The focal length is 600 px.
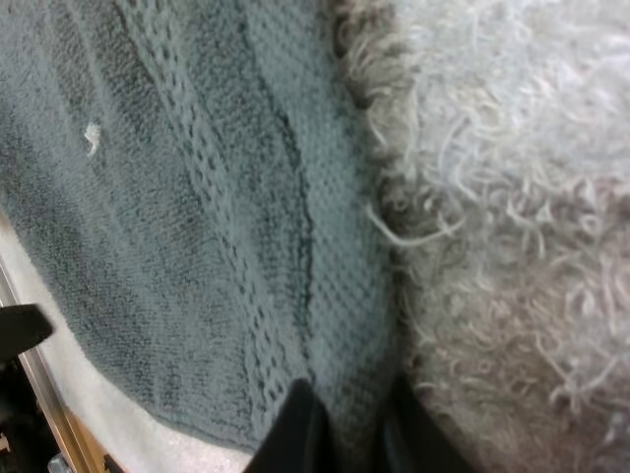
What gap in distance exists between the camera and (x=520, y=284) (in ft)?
0.29

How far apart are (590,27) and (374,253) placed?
0.172 feet

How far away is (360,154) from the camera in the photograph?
0.10 meters

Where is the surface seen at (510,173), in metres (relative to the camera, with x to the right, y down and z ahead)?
(0.026, -0.010, 0.083)

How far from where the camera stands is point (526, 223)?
84 mm

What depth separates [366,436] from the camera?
103 millimetres

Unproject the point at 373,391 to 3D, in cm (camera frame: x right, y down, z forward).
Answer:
(0.9, 2.5, 10.5)

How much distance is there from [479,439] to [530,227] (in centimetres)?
4.1

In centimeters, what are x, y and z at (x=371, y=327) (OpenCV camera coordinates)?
(0.9, 1.5, 10.7)

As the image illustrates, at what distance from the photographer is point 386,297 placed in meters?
0.11

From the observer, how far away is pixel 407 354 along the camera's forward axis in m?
0.11

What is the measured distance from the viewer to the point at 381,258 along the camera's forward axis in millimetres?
106

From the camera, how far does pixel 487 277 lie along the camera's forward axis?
92mm

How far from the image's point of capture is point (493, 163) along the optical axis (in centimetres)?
8.4
